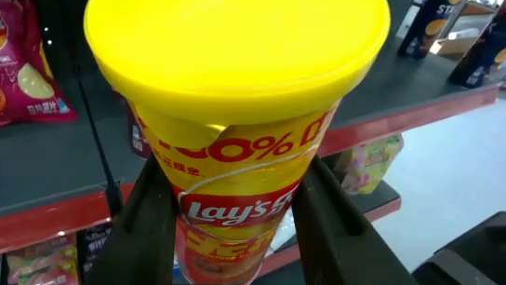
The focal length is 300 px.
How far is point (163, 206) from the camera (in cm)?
8.8
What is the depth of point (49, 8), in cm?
47.2
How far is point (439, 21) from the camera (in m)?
0.693
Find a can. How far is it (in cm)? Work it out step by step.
Position in the image: (425, 33)
Opposite edges: (421, 9), (444, 24)
Size in pixels = √((444 − 421)² + (24 − 9)²) = 27 px
Real size ≈ 6.3 cm
Distance = focal length × real size / size in pixels = 300 × 6.3 / 27 = 70.0 cm
